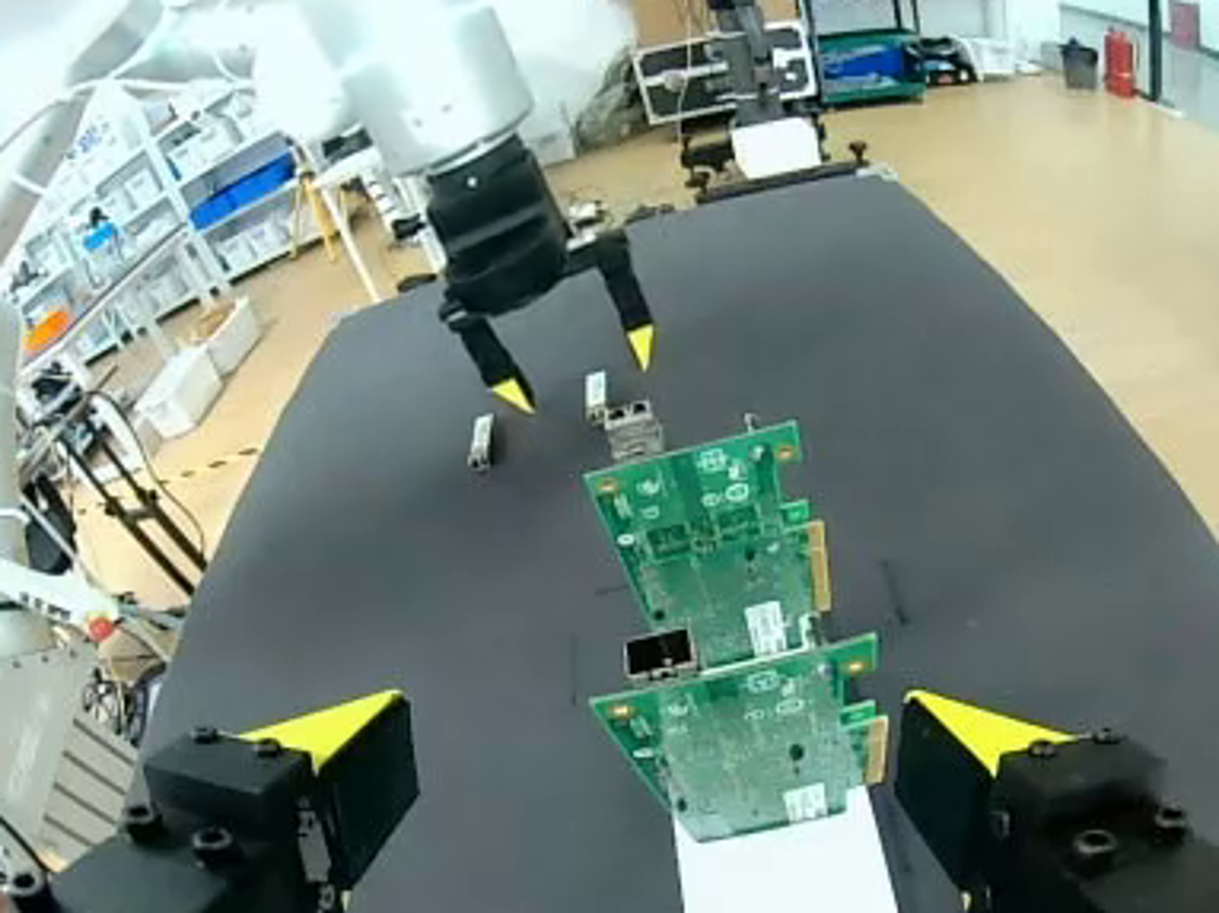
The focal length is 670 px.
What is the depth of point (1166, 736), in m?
0.217
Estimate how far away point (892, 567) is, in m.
0.324
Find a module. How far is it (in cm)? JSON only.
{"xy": [727, 561], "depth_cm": 23.0}
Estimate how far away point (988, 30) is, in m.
3.381
